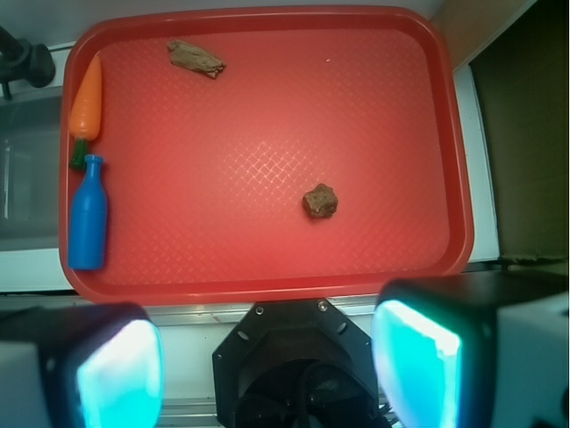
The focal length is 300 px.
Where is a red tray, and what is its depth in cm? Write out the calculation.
Position in the image: (333, 95)
Endpoints: (60, 164), (461, 144)
Size in pixels = sqrt((461 - 60)**2 + (164 - 144)**2) = 401 px
True size ~ 40.8 cm
Depth = focal length * true size / size in pixels = 300 * 40.8 / 401 = 30.5 cm
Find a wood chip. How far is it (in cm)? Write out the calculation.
Position in the image: (187, 55)
Endpoints: (191, 69), (199, 47)
Size in pixels = sqrt((199 - 191)**2 + (69 - 47)**2) = 23 px
True size ~ 2.5 cm
Depth = focal length * true size / size in pixels = 300 * 2.5 / 23 = 32.6 cm
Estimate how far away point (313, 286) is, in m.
0.28
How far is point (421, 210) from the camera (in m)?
0.30
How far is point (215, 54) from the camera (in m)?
0.31
